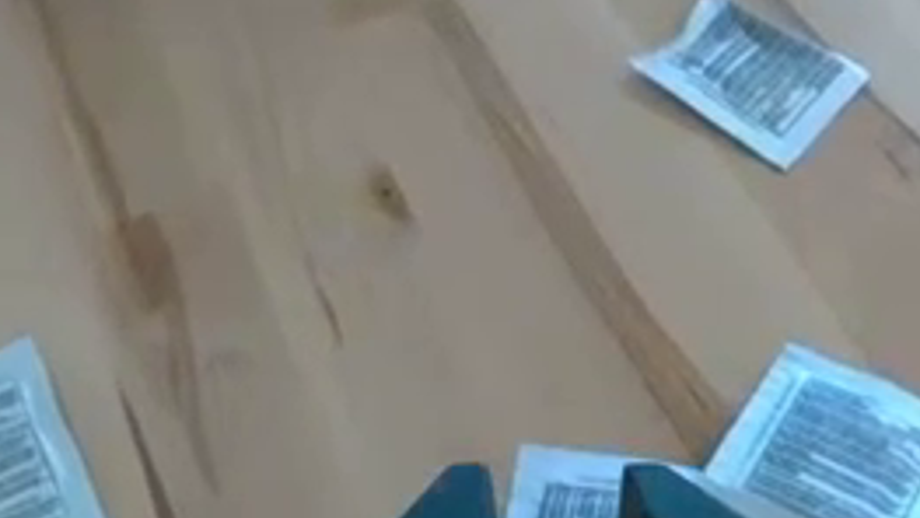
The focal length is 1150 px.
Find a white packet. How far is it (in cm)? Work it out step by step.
Pixel: (764, 82)
Endpoints: (686, 28), (831, 125)
Apparent span = sqrt((831 - 686)^2 + (125 - 28)^2) = 174 px
True span: about 5.3 cm
Depth = focal length * true span / apparent span = 1150 * 5.3 / 174 = 35.0 cm
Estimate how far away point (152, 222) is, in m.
0.311
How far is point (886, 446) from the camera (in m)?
0.267
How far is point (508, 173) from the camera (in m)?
0.321
